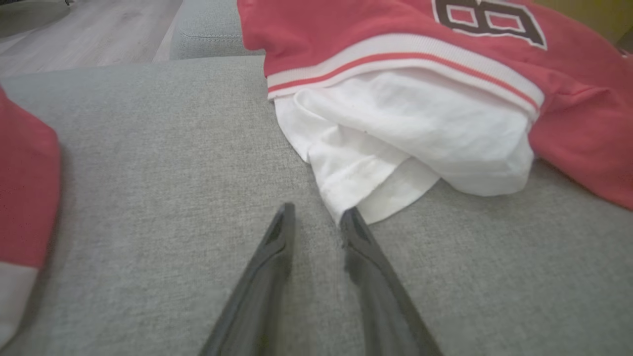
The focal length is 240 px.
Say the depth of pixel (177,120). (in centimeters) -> 15.1 cm
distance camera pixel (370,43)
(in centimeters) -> 11.9 cm
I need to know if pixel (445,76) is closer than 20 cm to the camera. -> yes
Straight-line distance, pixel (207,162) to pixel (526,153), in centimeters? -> 14.8 cm
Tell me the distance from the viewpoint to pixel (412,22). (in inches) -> 4.3 in
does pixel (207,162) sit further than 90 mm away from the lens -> yes
